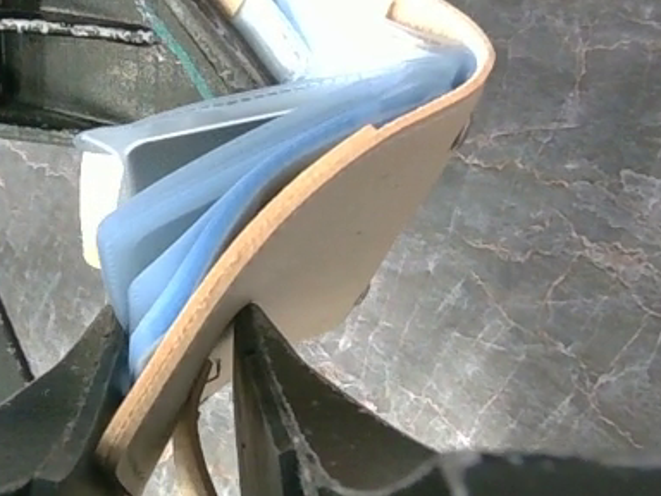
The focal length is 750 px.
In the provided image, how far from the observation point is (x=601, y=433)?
21.3 centimetres

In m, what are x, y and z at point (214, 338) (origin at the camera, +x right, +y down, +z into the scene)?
(-0.016, 0.012, 0.098)

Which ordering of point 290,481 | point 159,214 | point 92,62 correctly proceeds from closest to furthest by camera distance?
point 290,481, point 159,214, point 92,62

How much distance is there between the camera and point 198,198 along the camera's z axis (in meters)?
0.097

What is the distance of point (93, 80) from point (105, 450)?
9.0 centimetres

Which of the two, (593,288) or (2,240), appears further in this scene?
(2,240)

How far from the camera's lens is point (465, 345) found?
0.242 m

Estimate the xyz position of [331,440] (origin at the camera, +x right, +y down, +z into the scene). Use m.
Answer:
(0.000, 0.021, 0.082)

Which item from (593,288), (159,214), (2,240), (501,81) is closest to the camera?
(159,214)

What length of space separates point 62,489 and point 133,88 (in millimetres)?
104

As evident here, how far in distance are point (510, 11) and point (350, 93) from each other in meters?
0.171

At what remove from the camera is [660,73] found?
22.6cm

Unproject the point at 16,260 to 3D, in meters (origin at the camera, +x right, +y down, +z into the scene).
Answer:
(-0.191, 0.008, 0.429)

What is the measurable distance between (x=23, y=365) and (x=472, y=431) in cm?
26.8

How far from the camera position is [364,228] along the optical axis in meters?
0.121

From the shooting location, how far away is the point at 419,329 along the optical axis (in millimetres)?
253

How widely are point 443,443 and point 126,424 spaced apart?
6.38 inches

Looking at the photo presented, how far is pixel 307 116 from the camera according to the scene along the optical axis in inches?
4.07

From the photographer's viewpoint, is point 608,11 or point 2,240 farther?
point 2,240

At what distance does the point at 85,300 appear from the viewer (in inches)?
14.67

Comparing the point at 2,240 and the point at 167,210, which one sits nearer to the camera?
the point at 167,210

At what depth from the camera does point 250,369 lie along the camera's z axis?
108mm

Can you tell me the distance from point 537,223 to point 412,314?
49 mm
